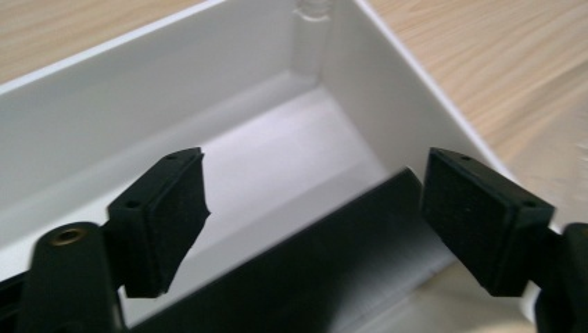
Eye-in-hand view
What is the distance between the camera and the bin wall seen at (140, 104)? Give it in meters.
Roughly 0.181 m.

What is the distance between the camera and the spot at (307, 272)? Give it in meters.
Roughly 0.166 m.

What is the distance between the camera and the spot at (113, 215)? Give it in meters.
Roughly 0.067 m.

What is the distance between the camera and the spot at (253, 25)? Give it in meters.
Roughly 0.176 m.

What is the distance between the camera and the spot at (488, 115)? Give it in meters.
Roughly 0.231 m.

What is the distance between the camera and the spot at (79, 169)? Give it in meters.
Roughly 0.199 m.

